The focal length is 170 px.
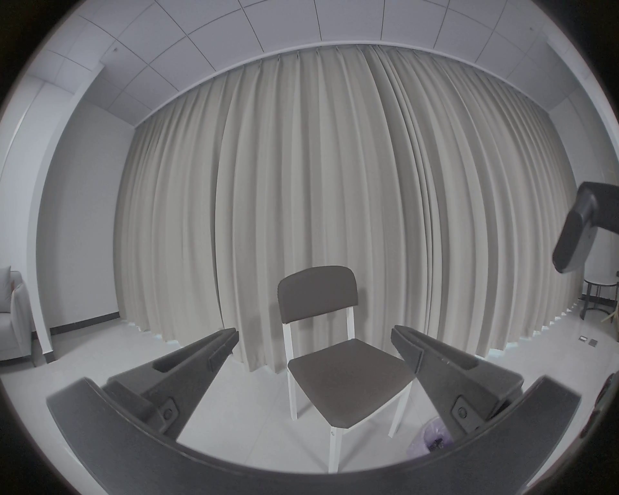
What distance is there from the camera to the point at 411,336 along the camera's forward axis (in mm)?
66

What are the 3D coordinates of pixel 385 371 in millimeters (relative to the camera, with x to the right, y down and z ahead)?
(266, 433, 473)

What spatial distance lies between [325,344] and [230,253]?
0.86m

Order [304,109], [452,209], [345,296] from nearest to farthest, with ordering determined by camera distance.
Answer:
[345,296], [452,209], [304,109]

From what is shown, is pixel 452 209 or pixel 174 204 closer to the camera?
pixel 452 209

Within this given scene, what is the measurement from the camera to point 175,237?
1201mm

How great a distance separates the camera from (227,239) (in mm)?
1075

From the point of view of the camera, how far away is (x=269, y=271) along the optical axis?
1017 millimetres

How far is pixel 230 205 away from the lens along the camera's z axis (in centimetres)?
108.0

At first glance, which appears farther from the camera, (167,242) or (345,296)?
(167,242)

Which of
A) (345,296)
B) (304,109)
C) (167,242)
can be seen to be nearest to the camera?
(345,296)

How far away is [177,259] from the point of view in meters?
1.21

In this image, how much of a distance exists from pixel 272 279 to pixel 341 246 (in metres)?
0.47

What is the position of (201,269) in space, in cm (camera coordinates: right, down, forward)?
(-86.7, 16.2, 118.6)

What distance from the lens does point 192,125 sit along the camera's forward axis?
118.0 centimetres

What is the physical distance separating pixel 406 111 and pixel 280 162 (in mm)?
976

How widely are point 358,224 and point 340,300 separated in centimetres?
46.3

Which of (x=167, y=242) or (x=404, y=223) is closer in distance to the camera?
(x=404, y=223)

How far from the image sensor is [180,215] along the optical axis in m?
1.20

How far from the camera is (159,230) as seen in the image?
1.24 metres

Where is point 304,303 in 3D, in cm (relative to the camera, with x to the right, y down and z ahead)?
(-2.2, 21.8, 65.2)

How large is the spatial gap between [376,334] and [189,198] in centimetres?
171.8

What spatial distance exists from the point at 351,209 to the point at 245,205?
698mm
